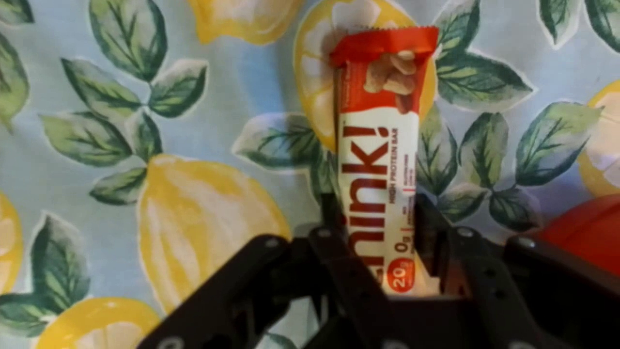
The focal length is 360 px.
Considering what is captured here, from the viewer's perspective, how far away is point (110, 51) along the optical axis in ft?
0.537

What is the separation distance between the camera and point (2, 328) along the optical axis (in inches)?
6.57

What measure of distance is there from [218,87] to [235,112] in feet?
0.046

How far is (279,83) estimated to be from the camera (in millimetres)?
167

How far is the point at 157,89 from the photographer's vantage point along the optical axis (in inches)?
6.50

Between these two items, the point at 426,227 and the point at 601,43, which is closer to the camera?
the point at 426,227

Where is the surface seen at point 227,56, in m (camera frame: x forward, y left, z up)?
(0.166, 0.039, 0.055)

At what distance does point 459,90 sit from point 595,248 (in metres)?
0.086

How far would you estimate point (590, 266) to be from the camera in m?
0.107

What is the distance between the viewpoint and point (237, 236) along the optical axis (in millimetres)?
170

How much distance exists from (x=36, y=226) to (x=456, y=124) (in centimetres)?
20.5

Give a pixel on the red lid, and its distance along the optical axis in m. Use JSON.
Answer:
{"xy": [591, 230], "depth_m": 0.134}

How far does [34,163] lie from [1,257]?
4.7 cm

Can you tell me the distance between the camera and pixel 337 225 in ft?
0.462

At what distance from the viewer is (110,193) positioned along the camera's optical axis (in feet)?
0.546

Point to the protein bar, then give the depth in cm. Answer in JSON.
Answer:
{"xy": [380, 165], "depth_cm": 15.3}

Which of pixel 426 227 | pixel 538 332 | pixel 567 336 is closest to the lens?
pixel 538 332

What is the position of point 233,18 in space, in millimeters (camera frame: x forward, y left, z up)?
(165, 36, 73)

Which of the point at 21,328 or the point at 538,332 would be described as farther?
the point at 21,328
